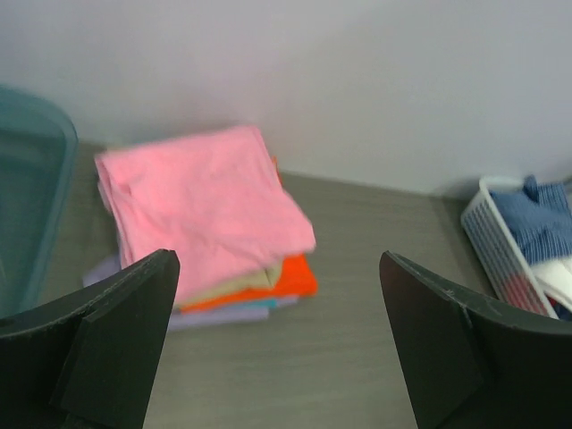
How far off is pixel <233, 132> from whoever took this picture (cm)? It's roughly 47.8 cm from the lens.
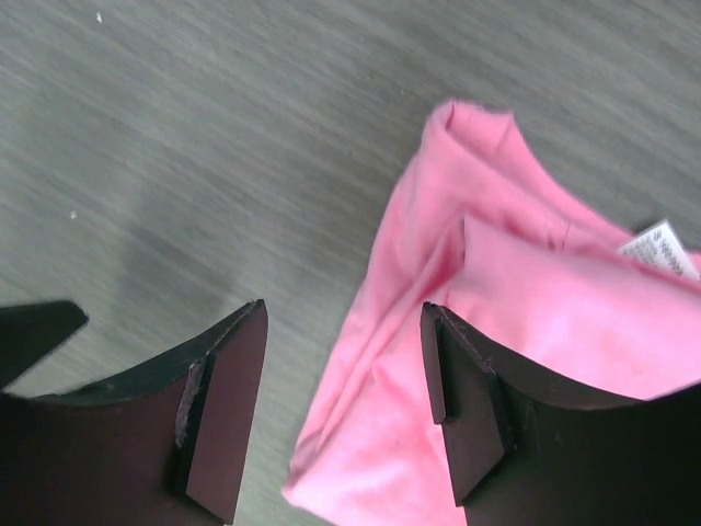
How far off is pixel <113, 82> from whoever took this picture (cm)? It's roughly 21.4 cm from the lens.
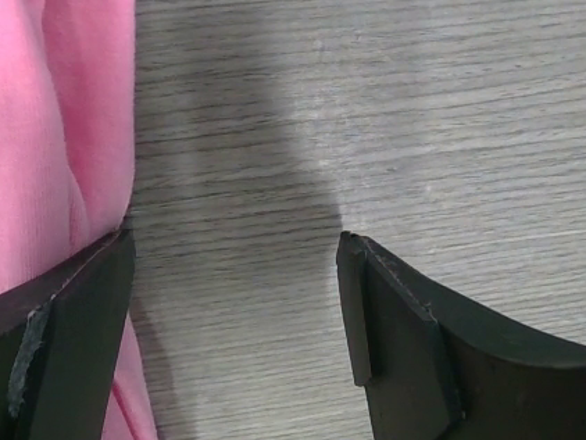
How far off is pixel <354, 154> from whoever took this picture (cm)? It's roughly 15.5 cm from the lens.
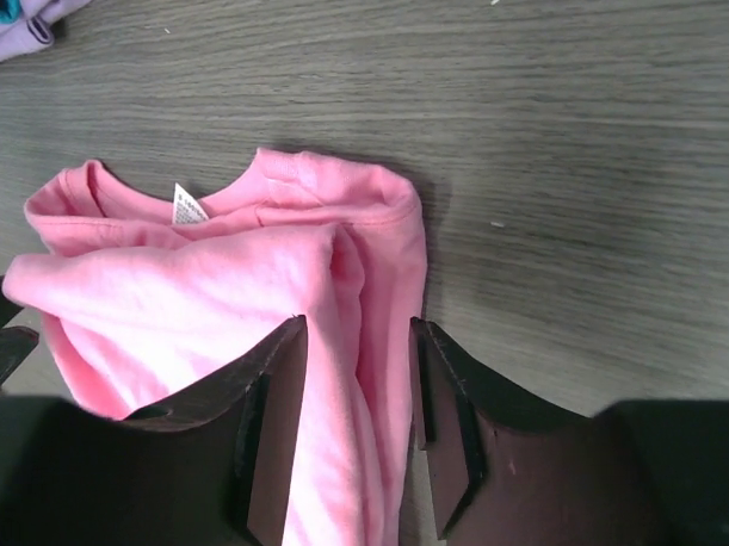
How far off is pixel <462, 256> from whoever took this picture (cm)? It's roughly 15.8 cm from the lens.
